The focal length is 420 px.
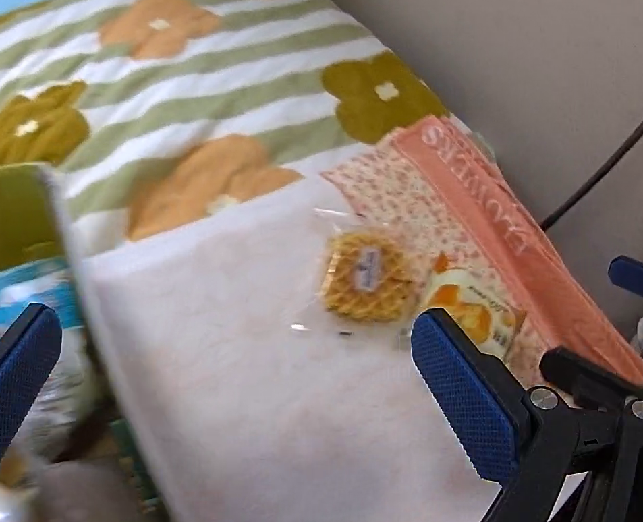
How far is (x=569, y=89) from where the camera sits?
24.30 inches

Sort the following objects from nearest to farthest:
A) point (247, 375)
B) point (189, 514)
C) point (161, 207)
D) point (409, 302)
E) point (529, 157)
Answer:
1. point (189, 514)
2. point (247, 375)
3. point (409, 302)
4. point (161, 207)
5. point (529, 157)

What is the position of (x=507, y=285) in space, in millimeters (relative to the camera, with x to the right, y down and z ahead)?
(184, 30, 383)

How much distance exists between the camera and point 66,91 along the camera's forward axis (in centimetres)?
55.8

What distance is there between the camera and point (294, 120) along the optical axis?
0.625 m

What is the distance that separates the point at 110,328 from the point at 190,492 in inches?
5.06

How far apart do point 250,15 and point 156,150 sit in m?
0.437

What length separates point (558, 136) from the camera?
0.678 metres

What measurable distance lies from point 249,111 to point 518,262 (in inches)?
18.00

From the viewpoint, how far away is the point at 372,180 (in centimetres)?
39.7

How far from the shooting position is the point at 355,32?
0.780 metres

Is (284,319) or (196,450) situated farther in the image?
(284,319)

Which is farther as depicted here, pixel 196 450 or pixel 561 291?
pixel 561 291

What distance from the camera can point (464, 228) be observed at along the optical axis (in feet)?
1.321

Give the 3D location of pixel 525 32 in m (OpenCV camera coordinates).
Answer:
(0.411, -0.401, 0.633)

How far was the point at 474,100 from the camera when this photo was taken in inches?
31.57

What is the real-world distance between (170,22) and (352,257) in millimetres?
680
